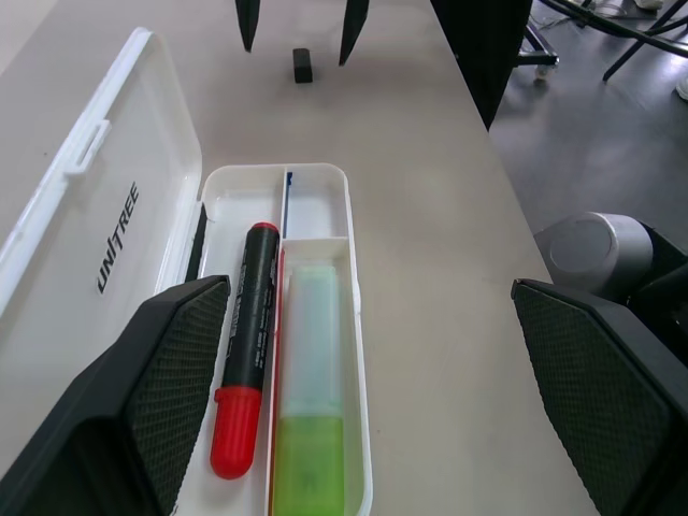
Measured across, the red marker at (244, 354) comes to 16 mm.
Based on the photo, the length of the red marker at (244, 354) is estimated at 121 mm.
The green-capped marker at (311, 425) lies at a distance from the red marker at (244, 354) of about 41 mm.
